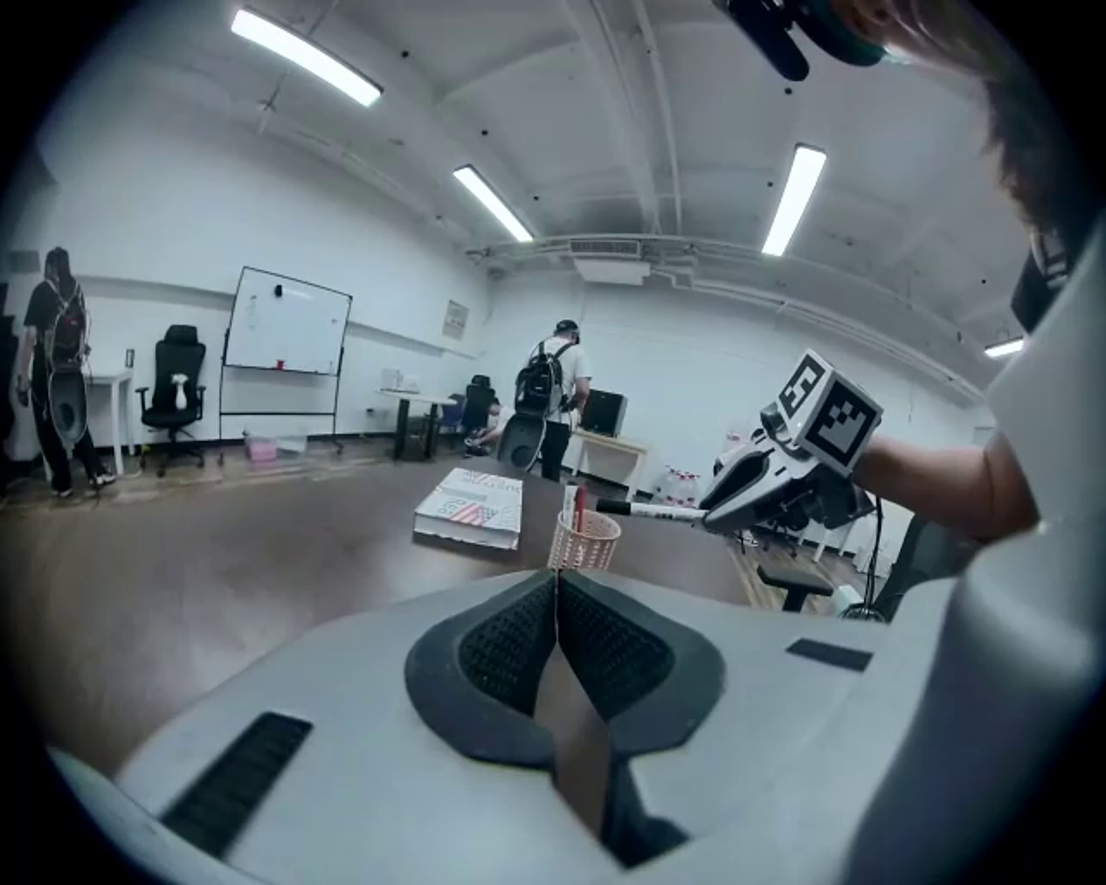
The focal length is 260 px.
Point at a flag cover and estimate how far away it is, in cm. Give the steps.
Location: (470, 507)
Edges: (422, 500), (520, 515)
Span in pixels = √((520 - 422)² + (515 - 500)²) = 99 px
Real span ≈ 17.2 cm
Depth = focal length · real span / span in pixels = 260 · 17.2 / 99 = 45.2 cm
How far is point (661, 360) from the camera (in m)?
3.342
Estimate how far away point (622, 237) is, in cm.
244.8
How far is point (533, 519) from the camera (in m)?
0.533
